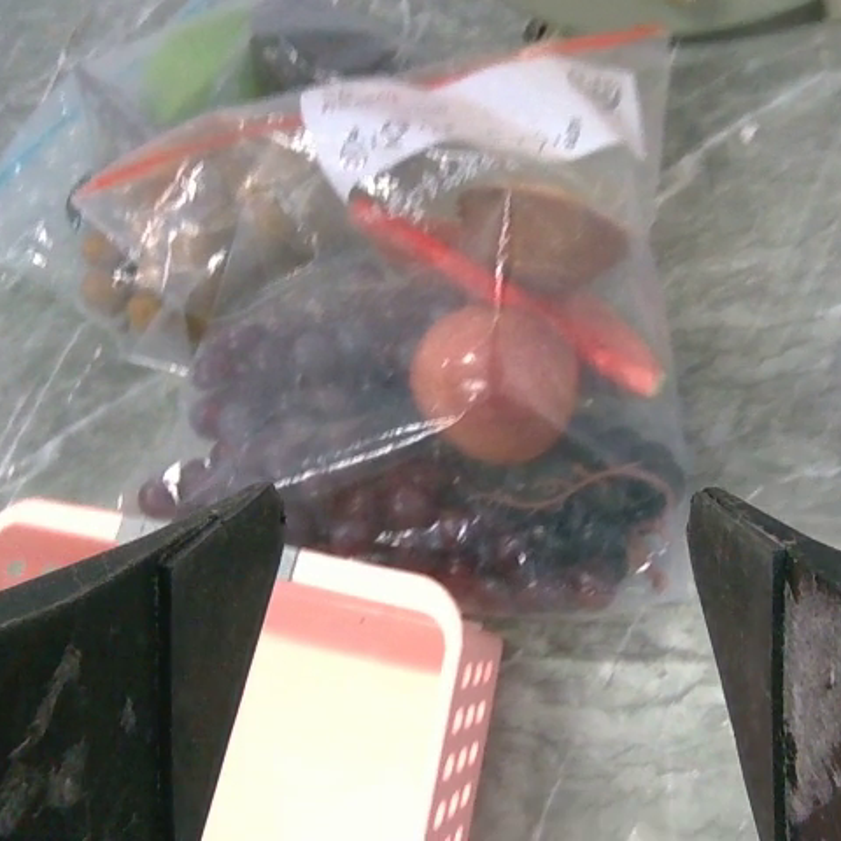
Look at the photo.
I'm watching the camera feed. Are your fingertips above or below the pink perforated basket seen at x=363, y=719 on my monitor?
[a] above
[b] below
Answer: [a]
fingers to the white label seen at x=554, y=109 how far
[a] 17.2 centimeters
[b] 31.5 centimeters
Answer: [a]
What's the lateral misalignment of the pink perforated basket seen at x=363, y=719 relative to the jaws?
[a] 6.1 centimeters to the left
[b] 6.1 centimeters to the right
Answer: [a]
